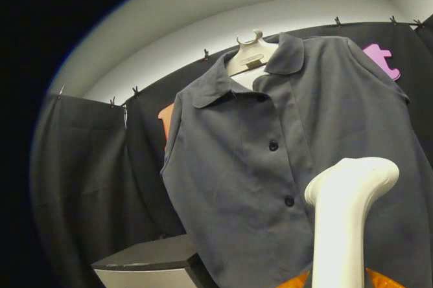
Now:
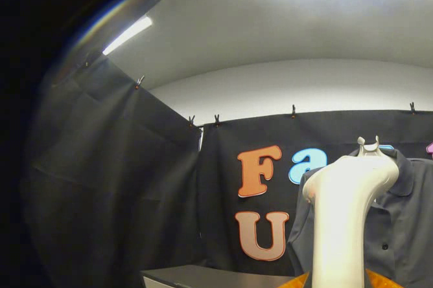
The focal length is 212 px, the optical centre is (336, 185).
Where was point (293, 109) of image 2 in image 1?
[206, 53]
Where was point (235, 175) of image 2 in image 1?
[159, 136]
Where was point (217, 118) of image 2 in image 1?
[136, 90]
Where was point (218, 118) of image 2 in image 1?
[137, 89]
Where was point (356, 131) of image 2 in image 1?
hidden
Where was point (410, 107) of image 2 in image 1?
[335, 21]
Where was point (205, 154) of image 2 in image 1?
[131, 127]
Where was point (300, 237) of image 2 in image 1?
[170, 162]
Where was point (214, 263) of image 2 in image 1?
[168, 235]
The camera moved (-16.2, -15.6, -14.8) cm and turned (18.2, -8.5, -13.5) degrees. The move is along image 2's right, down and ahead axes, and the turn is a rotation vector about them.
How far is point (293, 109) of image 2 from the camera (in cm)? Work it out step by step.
Match in image 1: (206, 53)
Lens distortion: too large to triangulate
Depth by eye ≈ 143.3 cm
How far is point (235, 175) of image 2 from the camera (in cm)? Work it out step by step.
Match in image 1: (159, 136)
Lens distortion: too large to triangulate
Depth by eye ≈ 122.8 cm
